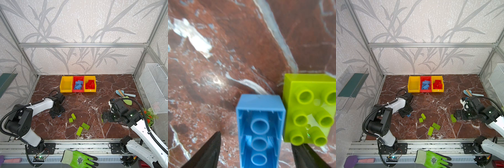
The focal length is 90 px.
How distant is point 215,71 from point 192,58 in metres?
0.020

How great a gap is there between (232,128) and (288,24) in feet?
0.328

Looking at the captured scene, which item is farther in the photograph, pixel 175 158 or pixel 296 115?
pixel 175 158

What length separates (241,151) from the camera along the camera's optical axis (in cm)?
7.7

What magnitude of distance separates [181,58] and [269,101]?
78 mm

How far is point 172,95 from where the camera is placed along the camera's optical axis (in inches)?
3.63

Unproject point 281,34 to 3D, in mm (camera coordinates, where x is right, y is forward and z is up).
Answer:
(21, 67, 33)

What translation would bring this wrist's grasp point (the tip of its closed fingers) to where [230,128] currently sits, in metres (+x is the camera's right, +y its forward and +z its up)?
(-0.024, 0.004, 0.008)

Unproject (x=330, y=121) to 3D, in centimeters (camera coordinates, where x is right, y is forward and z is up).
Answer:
(5.2, 6.0, -2.3)

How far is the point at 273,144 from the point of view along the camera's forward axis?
0.082 m

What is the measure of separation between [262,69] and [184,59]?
64 millimetres

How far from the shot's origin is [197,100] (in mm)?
91

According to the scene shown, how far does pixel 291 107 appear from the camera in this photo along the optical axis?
6.3 centimetres

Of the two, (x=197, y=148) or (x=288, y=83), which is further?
(x=197, y=148)

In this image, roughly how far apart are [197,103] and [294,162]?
12.1 cm

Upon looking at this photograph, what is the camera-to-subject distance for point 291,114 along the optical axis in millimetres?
64

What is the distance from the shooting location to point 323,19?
0.062 meters

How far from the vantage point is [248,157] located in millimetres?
86

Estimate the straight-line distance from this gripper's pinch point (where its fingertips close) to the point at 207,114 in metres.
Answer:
0.052

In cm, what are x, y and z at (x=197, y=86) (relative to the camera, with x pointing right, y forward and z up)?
(-4.9, 8.6, -0.2)

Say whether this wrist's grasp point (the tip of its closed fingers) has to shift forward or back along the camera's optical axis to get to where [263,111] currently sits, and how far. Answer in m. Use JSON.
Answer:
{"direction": "back", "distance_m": 0.024}

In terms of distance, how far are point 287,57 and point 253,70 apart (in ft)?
0.092

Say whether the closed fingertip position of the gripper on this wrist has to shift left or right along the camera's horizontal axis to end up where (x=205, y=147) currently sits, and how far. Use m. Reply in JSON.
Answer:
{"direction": "left", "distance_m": 0.038}

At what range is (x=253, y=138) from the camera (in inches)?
2.87
